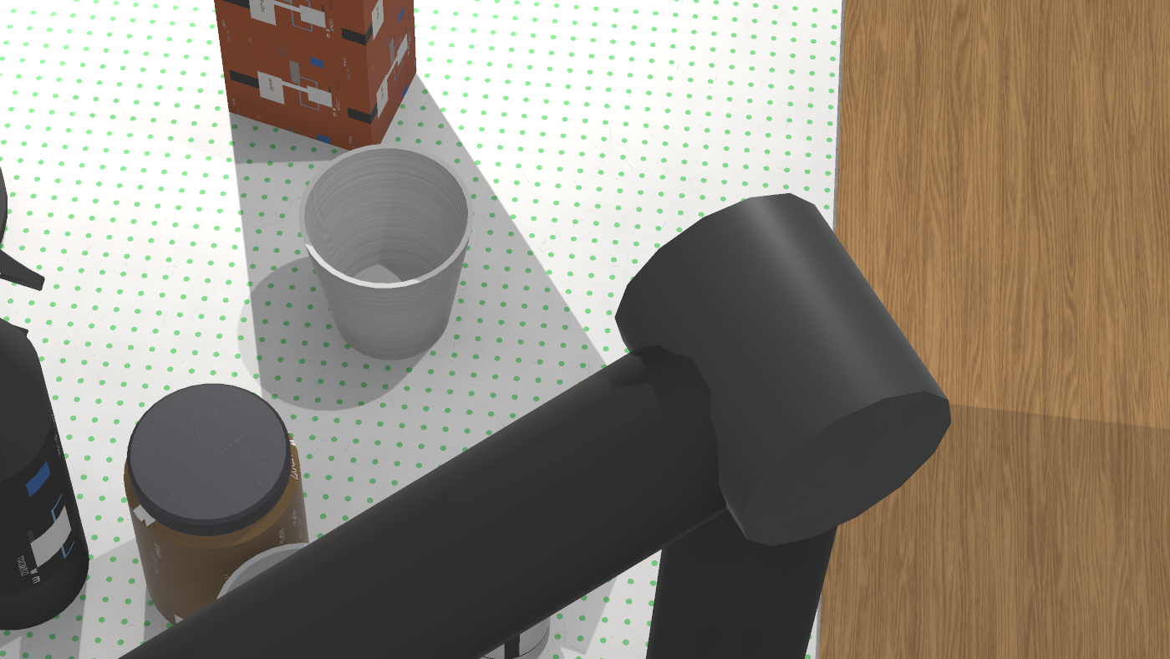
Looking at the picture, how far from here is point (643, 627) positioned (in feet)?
4.925

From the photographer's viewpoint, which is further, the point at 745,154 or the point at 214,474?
the point at 745,154

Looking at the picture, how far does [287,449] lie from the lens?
4.618ft

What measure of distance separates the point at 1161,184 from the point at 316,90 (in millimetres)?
1141

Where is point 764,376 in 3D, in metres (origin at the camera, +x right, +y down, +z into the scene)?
(0.049, 0.013, 0.785)

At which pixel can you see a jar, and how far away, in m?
(210,492), 1.393 m

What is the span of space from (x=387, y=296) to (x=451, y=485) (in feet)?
2.328

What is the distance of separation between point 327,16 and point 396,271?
150 millimetres

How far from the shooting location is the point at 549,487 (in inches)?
31.22

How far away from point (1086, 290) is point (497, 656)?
114.2 cm

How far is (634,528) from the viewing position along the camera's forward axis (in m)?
0.798

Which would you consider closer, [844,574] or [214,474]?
[214,474]

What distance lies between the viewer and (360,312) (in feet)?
5.020

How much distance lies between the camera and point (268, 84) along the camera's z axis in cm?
163.0

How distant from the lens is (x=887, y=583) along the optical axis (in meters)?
2.335

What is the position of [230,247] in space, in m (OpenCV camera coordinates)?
(-0.198, -0.046, 1.620)

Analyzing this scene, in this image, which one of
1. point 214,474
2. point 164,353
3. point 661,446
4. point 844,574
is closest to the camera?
point 661,446

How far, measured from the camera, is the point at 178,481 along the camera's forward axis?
139.6 centimetres
